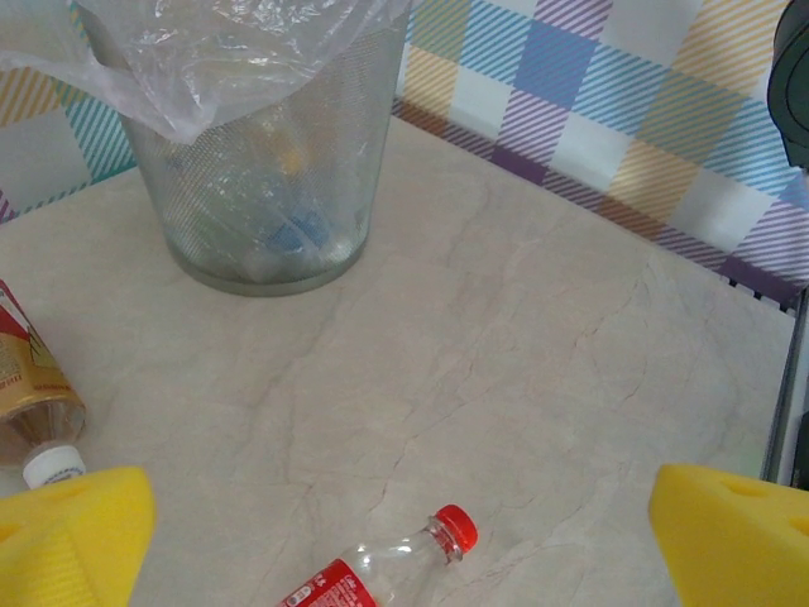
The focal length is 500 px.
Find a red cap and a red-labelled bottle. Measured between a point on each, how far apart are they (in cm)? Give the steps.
Red cap: at (450, 515), depth ≈ 31.5 cm
Red-labelled bottle: at (395, 572), depth ≈ 32.9 cm
Offset in the image plane ≈ 5.7 cm
Depth offset = 32.9 - 31.5 = 1.4 cm
Total distance = √(offset in the image plane² + depth offset²) = √(5.7² + 1.4²) = 5.9 cm
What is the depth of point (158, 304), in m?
0.45
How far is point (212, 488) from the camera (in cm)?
35.1
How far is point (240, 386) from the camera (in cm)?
40.8
